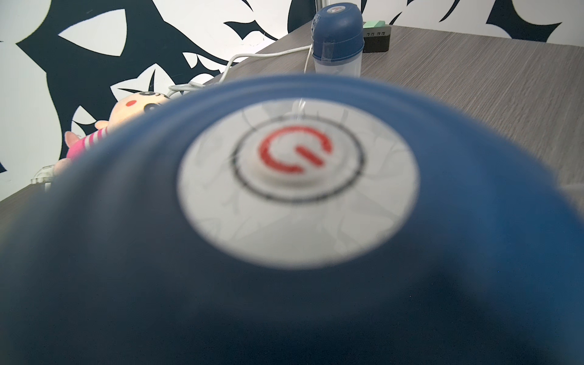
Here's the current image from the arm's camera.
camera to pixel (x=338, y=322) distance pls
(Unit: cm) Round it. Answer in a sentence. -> Pixel (x=338, y=322) is at a depth of 8 cm.
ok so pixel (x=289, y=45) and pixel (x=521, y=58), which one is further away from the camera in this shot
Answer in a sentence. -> Between pixel (x=289, y=45) and pixel (x=521, y=58), the greater distance from the camera belongs to pixel (x=289, y=45).
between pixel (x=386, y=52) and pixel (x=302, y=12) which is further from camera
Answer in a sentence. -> Of pixel (x=386, y=52) and pixel (x=302, y=12), the camera is farther from pixel (x=302, y=12).
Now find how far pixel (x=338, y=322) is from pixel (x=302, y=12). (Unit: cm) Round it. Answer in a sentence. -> Pixel (x=338, y=322) lies at a distance from pixel (x=302, y=12) of about 83 cm.
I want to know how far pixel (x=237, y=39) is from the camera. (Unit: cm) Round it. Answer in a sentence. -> Measured from the camera, pixel (x=237, y=39) is 58 cm away.
